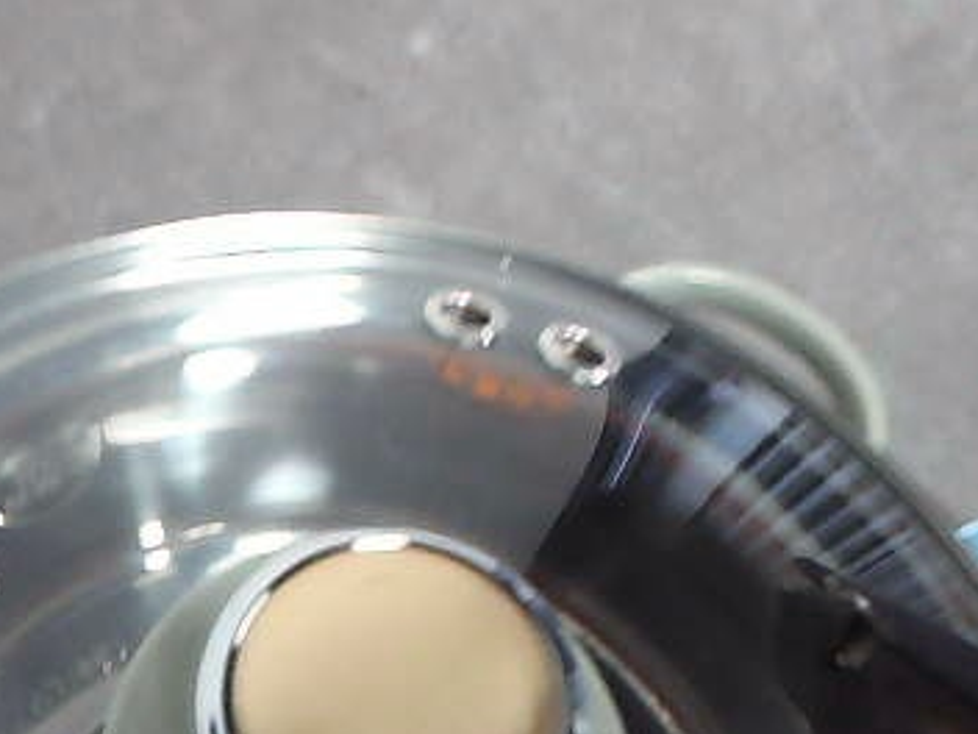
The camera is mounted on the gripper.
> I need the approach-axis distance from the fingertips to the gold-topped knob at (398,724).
The approach depth from the fingertips to the gold-topped knob at (398,724) is about 6 millimeters.
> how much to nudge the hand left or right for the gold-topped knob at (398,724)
The lateral move that lines the hand up with the gold-topped knob at (398,724) is 5 millimeters to the right.
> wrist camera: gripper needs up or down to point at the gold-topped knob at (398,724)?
In this camera frame, the fingers aim at the gold-topped knob at (398,724) once they move down.
